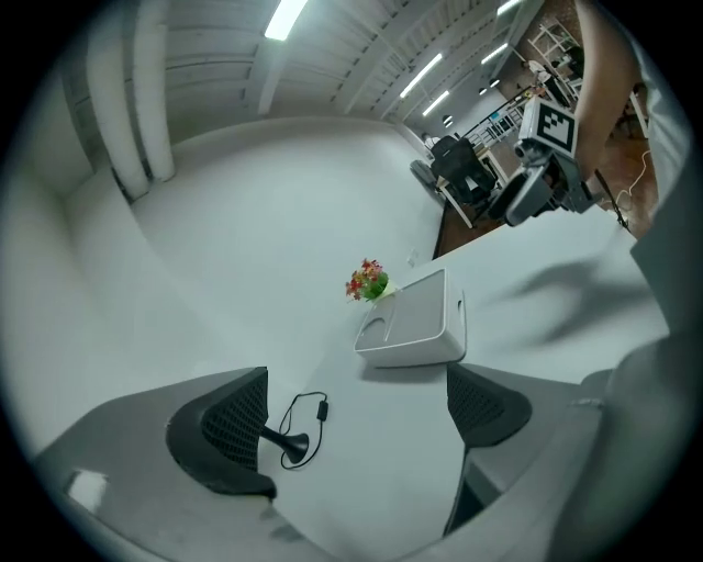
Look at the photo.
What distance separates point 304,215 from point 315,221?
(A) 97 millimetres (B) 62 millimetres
A
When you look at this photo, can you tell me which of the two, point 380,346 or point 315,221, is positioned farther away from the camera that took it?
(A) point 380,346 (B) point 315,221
B
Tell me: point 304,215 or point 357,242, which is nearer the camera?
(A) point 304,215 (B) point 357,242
A
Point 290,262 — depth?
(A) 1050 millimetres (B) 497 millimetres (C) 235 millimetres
A
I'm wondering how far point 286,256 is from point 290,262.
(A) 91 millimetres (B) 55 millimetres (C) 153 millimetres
B
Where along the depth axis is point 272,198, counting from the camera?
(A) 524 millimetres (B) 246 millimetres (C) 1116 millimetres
C
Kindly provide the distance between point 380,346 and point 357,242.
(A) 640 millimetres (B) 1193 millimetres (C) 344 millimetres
B
